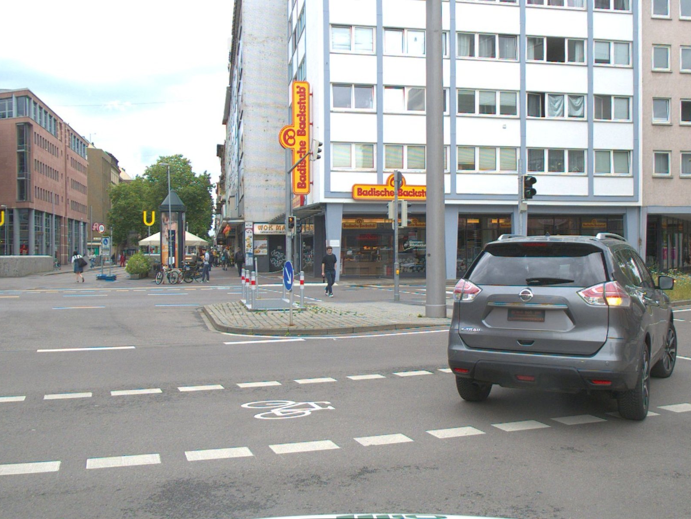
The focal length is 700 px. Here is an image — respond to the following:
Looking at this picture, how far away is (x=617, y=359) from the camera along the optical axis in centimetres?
578

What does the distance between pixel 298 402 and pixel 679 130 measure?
37.9m

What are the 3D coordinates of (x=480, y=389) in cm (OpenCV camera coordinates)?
(139, 128, 722)

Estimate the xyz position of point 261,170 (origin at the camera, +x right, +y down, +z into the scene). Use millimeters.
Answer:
(-5775, -5892, 48329)

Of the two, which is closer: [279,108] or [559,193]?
[559,193]

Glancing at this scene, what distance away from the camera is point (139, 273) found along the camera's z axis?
44527mm

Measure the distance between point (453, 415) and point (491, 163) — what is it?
3130 cm

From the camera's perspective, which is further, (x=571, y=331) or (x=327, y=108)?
(x=327, y=108)

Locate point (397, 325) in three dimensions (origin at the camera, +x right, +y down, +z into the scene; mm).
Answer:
(1101, 1303, 14607)

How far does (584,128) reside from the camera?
37.3 m

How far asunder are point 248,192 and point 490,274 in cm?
4212

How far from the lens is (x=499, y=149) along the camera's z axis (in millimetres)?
36512

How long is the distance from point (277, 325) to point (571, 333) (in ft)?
30.0

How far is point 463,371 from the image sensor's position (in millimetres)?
6409

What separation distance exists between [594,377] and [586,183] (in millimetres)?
33641

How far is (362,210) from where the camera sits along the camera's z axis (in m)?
35.5

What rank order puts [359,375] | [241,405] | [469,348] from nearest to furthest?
[469,348]
[241,405]
[359,375]

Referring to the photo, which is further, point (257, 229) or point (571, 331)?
point (257, 229)

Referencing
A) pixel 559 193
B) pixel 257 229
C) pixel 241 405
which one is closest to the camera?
pixel 241 405

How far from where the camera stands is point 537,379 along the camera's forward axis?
6.04m

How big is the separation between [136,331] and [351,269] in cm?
2941

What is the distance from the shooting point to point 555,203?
36989 millimetres

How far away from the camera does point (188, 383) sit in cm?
828
